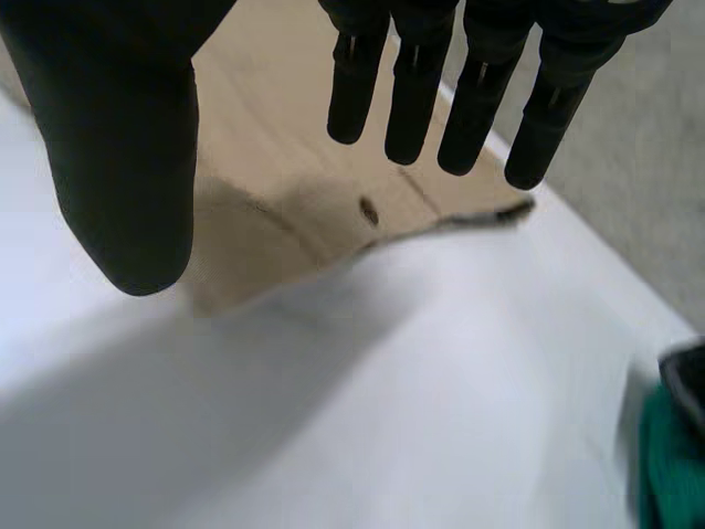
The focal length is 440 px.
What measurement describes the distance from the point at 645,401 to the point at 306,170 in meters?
0.32

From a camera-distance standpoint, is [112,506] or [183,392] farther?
[183,392]

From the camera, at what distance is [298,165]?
0.29 meters

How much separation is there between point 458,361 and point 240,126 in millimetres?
200

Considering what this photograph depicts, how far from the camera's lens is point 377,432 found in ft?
0.64

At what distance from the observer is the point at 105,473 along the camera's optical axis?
0.13 metres

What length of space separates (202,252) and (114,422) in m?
0.08

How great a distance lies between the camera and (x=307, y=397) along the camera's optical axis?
187 millimetres

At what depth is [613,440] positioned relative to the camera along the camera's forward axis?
29.3cm

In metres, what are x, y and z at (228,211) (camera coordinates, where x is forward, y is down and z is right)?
(0.227, -0.028, -0.065)

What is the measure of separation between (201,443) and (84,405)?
0.04 m

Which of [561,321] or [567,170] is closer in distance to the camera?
[561,321]

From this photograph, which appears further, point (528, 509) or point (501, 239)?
point (501, 239)

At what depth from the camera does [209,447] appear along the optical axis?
0.498 feet

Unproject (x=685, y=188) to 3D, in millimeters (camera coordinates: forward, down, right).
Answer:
(526, -93, 405)

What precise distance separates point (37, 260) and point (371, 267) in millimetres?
168

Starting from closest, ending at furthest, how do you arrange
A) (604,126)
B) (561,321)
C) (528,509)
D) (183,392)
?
(183,392) < (528,509) < (561,321) < (604,126)

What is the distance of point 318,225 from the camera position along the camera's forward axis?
0.26 m

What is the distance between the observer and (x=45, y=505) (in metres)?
0.12

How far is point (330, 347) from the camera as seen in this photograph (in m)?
0.21

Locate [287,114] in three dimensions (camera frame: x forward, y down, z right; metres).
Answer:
(0.318, -0.110, -0.047)

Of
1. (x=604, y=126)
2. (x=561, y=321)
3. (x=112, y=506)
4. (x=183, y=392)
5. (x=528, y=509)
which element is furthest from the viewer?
(x=604, y=126)

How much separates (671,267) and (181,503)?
63.7 cm
